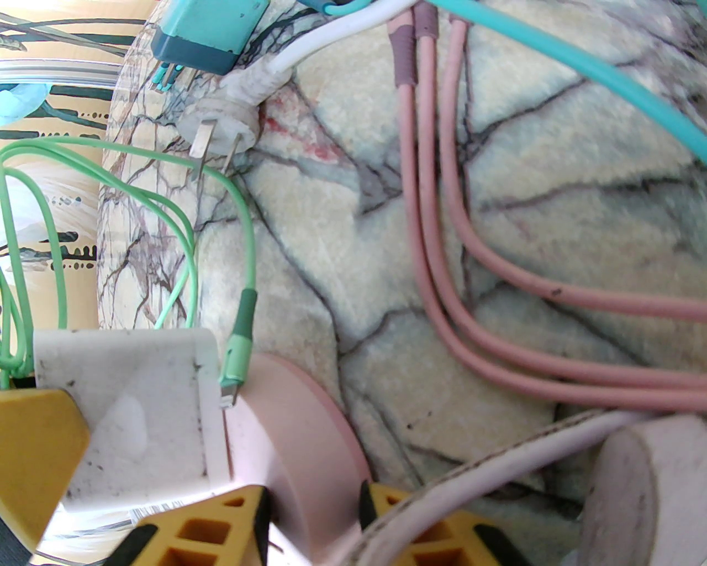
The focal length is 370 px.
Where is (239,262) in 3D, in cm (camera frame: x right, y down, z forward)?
(-3.2, -1.0, 14.9)

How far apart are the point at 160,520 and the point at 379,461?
0.209 feet

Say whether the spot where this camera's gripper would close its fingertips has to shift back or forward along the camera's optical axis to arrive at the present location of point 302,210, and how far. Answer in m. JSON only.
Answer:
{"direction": "forward", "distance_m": 0.029}

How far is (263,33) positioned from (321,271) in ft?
0.370

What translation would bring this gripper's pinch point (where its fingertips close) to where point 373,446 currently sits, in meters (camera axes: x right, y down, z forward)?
(0.013, -0.002, 0.010)

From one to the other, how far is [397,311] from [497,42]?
0.241 feet

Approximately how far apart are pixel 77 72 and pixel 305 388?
25.70 inches

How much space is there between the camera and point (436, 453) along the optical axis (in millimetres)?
85

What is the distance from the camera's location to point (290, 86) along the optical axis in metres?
0.121

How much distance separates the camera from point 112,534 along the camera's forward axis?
54.5 cm

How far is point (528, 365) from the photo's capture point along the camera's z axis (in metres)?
0.066

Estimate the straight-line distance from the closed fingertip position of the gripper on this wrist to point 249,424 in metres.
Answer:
0.025

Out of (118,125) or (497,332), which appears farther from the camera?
(118,125)

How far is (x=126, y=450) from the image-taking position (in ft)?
0.276

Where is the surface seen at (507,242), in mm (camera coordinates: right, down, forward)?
(40, -9, 70)

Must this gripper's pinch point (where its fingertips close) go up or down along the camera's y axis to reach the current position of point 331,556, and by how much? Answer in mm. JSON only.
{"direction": "down", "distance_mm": 27}

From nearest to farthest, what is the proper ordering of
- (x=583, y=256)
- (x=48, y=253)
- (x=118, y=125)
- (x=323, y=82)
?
(x=583, y=256) → (x=323, y=82) → (x=118, y=125) → (x=48, y=253)

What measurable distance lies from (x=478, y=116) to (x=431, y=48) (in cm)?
2.3

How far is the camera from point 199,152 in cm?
11.8

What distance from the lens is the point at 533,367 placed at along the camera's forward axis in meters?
0.066

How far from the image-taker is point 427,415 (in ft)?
0.284

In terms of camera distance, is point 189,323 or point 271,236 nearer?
point 271,236

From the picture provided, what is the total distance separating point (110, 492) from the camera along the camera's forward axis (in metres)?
0.079

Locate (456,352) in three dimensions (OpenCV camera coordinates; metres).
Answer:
(0.031, 0.015, 0.079)

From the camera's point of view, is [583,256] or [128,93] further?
[128,93]

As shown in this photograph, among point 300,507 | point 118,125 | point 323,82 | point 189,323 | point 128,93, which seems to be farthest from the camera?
point 118,125

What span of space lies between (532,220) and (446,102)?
1.34 inches
